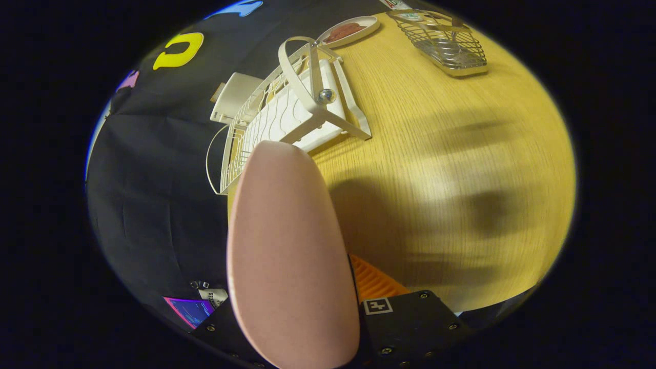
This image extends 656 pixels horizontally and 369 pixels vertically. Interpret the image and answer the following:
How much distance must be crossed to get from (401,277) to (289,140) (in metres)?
0.206

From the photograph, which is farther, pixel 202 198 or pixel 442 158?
pixel 202 198

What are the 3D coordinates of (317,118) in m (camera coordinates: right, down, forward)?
(-0.014, -0.071, 0.131)

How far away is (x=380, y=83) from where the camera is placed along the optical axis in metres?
0.182

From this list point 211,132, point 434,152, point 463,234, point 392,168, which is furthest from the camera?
point 211,132

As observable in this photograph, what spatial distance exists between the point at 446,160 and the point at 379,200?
8.7 cm

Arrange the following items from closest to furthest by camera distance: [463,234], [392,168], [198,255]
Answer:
[463,234] → [392,168] → [198,255]

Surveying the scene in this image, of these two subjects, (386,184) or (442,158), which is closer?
(442,158)

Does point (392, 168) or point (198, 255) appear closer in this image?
point (392, 168)

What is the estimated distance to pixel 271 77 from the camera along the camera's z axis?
0.277 metres

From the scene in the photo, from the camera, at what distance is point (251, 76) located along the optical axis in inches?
16.56

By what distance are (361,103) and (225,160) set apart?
39.6 centimetres

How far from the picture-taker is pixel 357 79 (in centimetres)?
20.9

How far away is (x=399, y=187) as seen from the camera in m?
0.165

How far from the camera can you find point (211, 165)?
0.859 meters

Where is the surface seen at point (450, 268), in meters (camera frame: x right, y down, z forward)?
(0.114, 0.086, 0.117)

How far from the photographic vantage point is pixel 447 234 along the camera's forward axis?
0.127 metres

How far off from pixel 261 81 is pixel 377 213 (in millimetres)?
652

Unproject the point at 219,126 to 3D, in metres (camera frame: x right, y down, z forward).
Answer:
(-0.781, -0.504, 0.873)

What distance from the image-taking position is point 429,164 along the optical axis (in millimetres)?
145

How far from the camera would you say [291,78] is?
107 mm

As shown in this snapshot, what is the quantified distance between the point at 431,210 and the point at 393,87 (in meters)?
0.180

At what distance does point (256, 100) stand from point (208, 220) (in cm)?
85.5
